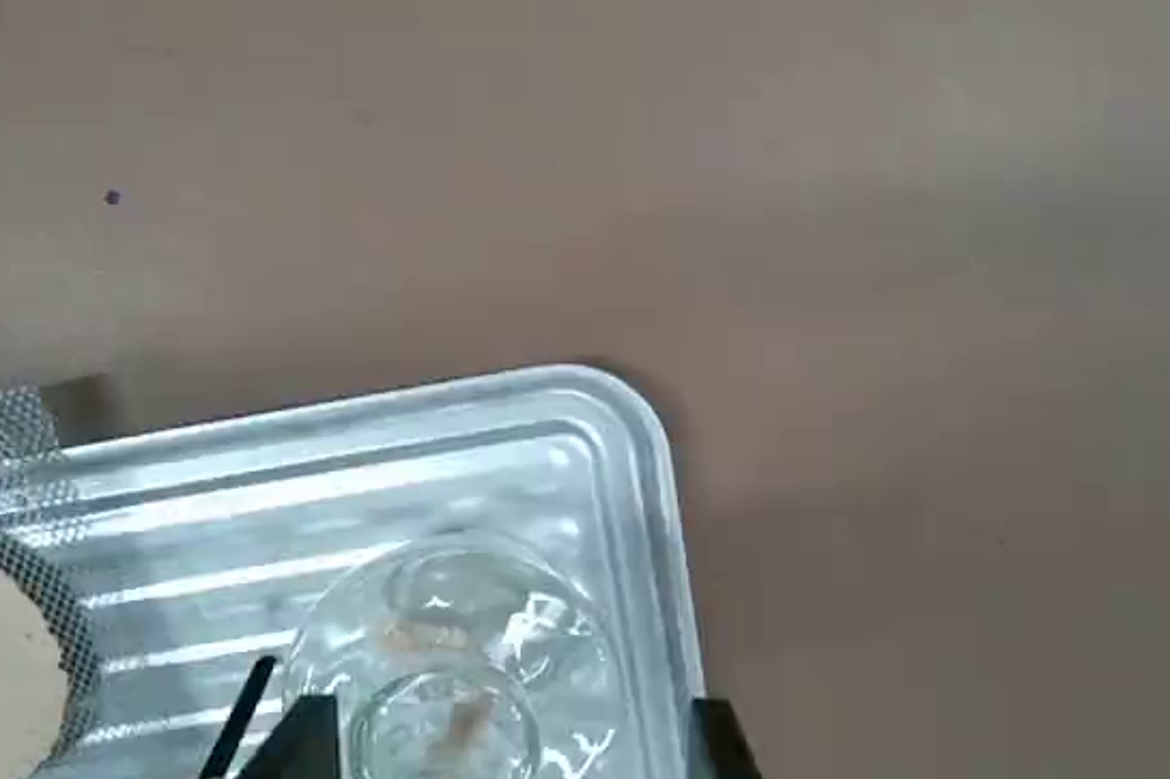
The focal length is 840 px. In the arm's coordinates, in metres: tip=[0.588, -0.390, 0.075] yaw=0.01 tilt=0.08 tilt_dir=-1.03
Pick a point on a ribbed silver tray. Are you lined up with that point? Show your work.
Ribbed silver tray: pixel (220, 526)
Spot straight below the gripper: (523, 589)
Error right in the picture: about -0.083 m
Error up in the picture: about 0.019 m
Picture right, in the arm's axes = (cos(yaw), sin(yaw)) = (cos(0.01), sin(0.01)) = (1.000, 0.010)
Picture up, in the arm's axes = (-sin(yaw), cos(yaw)) = (-0.010, 1.000)
Move = error right * picture right + error up * picture up = -0.083 * (1.000, 0.010) + 0.019 * (-0.010, 1.000) = (-0.083, 0.018) m
New position = tip + move = (0.588, -0.390) + (-0.083, 0.018) = (0.505, -0.372) m
Distance to move = sqrt((-0.083)^2 + 0.018^2) = 0.085 m
Lined up (within 0.02 m)? 0.085 >= 0.02, so no
